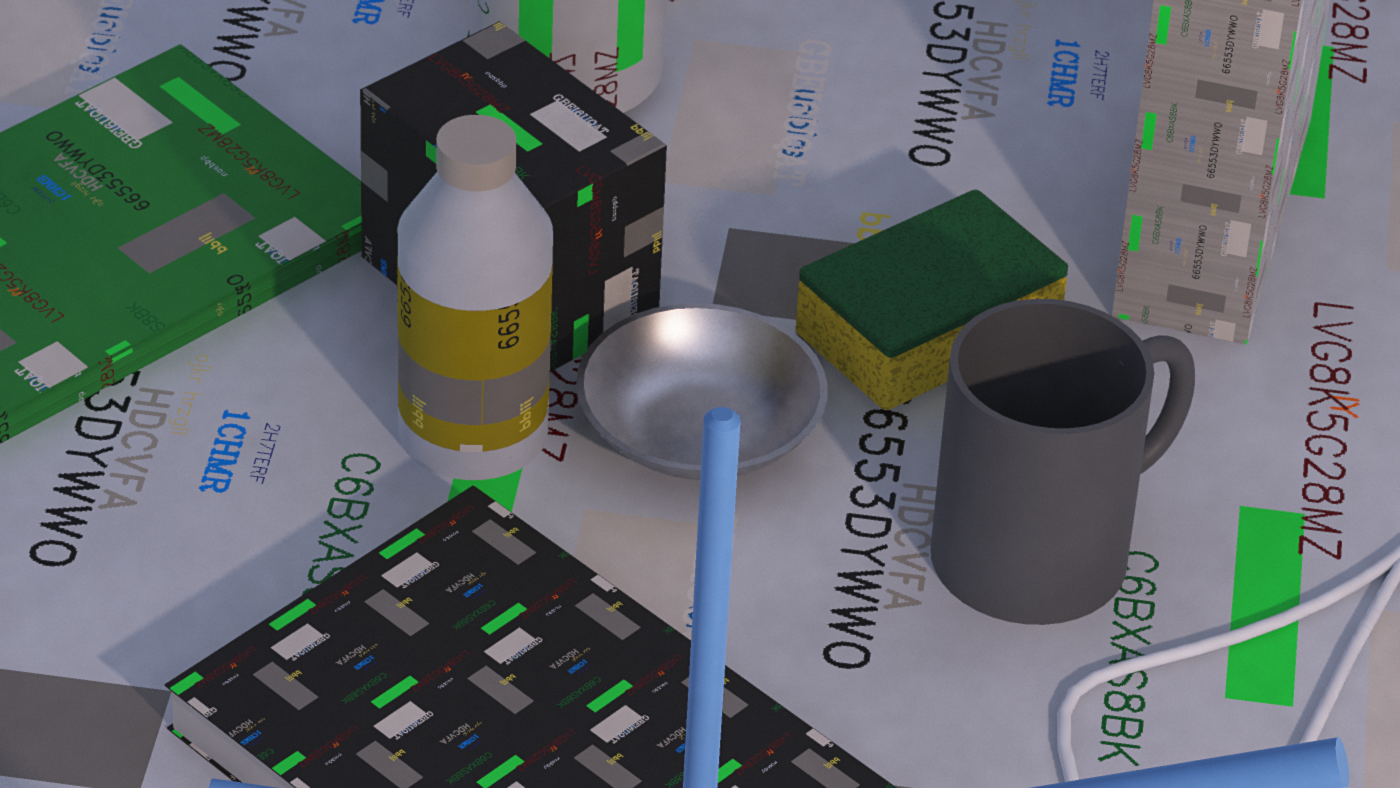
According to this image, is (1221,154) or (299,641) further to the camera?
(1221,154)

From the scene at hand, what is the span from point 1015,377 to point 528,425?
0.19 meters

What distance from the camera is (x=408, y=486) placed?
1.82 m

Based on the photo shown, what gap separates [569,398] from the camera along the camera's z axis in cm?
185.8

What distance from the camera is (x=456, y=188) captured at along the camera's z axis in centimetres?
174.6

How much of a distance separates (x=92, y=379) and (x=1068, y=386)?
0.39 meters

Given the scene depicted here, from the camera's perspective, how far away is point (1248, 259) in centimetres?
187.0

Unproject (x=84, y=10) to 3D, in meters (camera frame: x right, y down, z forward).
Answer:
(-0.270, -0.169, 2.036)

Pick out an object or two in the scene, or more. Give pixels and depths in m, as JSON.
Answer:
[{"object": "mug", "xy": [1044, 487], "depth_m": 1.725}, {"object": "bowl", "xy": [695, 373], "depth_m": 1.865}]

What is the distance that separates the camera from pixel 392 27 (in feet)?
6.68

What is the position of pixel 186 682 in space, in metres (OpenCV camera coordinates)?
(-0.188, 0.106, 1.698)

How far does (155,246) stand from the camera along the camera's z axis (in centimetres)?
189.6

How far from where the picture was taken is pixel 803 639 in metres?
1.76

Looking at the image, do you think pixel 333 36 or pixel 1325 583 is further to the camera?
pixel 333 36

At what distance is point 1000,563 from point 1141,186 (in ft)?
0.63

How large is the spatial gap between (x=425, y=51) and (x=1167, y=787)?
84.2 cm

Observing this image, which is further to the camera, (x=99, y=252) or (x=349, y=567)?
(x=99, y=252)

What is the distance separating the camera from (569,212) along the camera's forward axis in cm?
182.0
